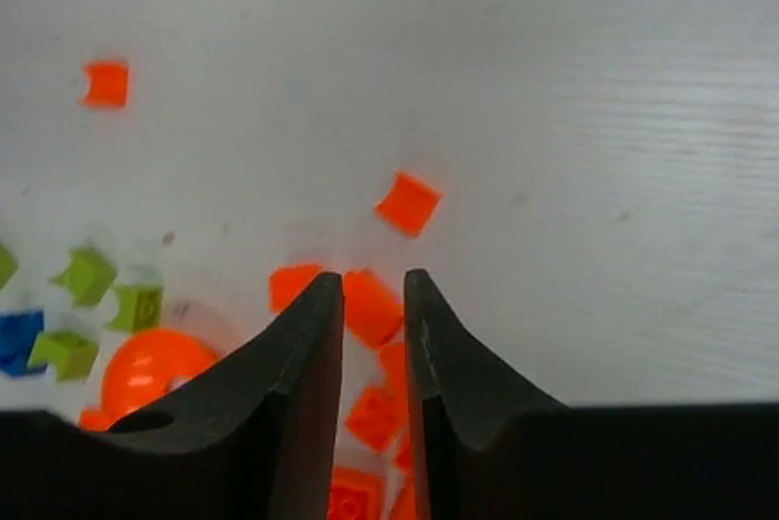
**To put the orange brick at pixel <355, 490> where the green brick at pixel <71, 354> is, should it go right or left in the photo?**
left

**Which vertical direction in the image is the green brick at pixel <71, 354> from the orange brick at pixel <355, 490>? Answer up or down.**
up

